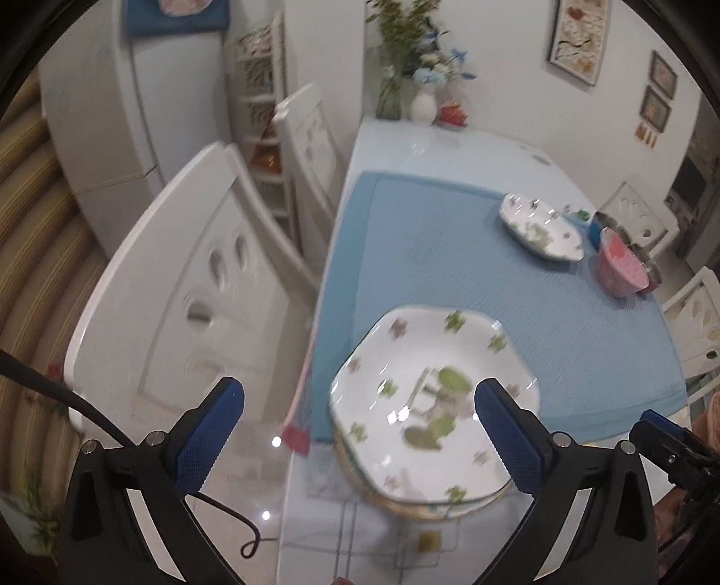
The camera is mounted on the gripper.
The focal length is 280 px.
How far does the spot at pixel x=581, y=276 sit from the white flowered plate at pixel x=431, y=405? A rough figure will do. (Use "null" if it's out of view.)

40 centimeters

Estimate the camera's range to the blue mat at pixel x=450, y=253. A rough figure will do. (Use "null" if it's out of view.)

38 centimeters

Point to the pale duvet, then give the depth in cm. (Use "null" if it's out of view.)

null

